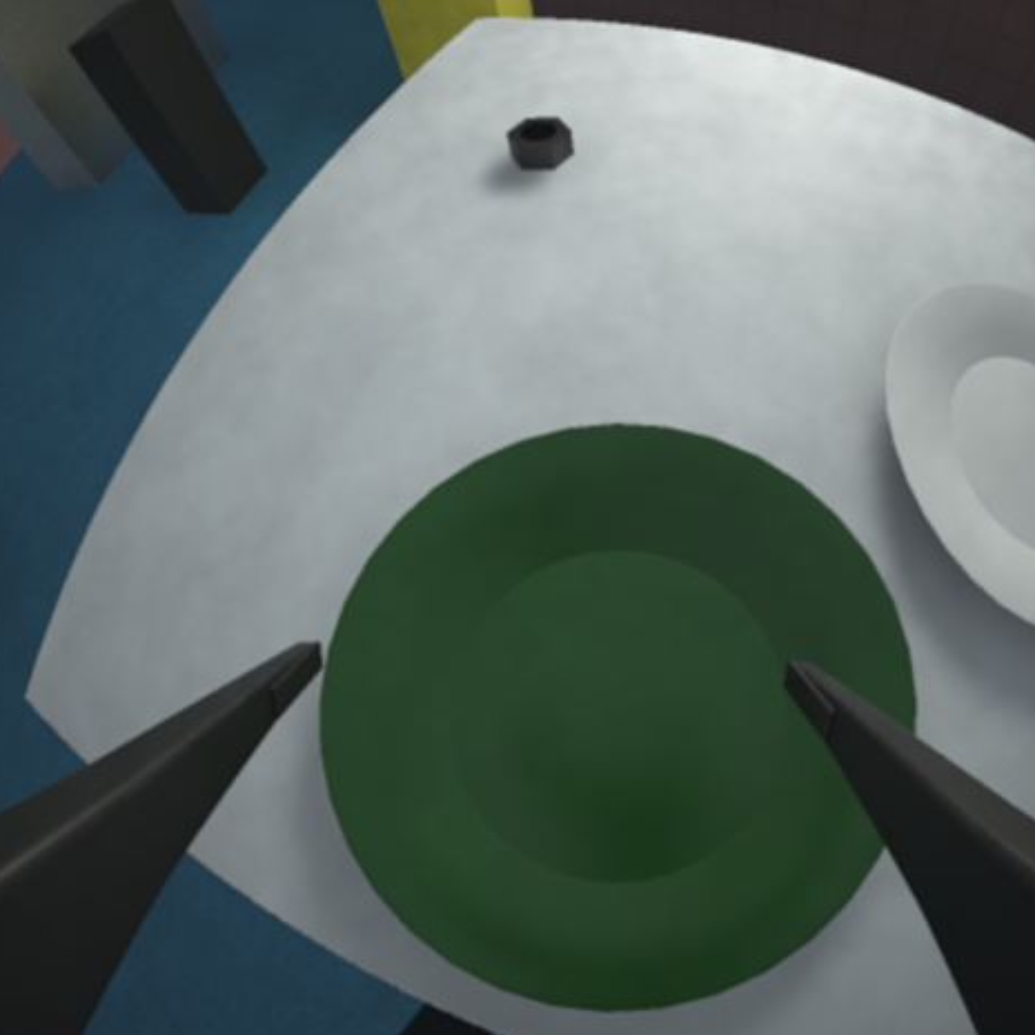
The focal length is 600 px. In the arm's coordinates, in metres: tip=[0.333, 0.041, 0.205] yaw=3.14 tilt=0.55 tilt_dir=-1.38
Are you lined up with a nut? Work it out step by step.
Nut: at (544, 150)
Going straight down, the gripper lands at: (590, 700)
Error right in the picture ≈ -0.033 m
Error up in the picture ≈ 0.327 m
Picture right, in the arm's axes = (cos(yaw), sin(yaw)) = (cos(3.14), sin(3.14)) = (-1.000, 0.002)
Picture up, in the arm's axes = (-sin(yaw), cos(yaw)) = (-0.002, -1.000)
Move = error right × picture right + error up × picture up = -0.033 × (-1.000, 0.002) + 0.327 × (-0.002, -1.000) = (0.032, -0.327) m
Goal = tip + move = (0.333, 0.041) + (0.032, -0.327) = (0.365, -0.286) m
Length of the move = √(0.032² + (-0.327)²) = 0.329 m
Lined up (within 0.02 m)? 0.329 ≥ 0.02, so no
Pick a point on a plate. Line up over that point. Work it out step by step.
Plate: at (608, 717)
Going straight down, the gripper lands at: (590, 700)
Error right in the picture ≈ 0.007 m
Error up in the picture ≈ -0.007 m
Picture right, in the arm's axes = (cos(yaw), sin(yaw)) = (cos(3.14), sin(3.14)) = (-1.000, 0.002)
Picture up, in the arm's axes = (-sin(yaw), cos(yaw)) = (-0.002, -1.000)
Move = error right × picture right + error up × picture up = 0.007 × (-1.000, 0.002) + (-0.007) × (-0.002, -1.000) = (-0.007, 0.007) m
Goal = tip + move = (0.333, 0.041) + (-0.007, 0.007) = (0.326, 0.048) m
Length of the move = √((-0.007)² + 0.007²) = 0.010 m
Already lined up (within 0.02 m)? 0.010 < 0.02, so yes
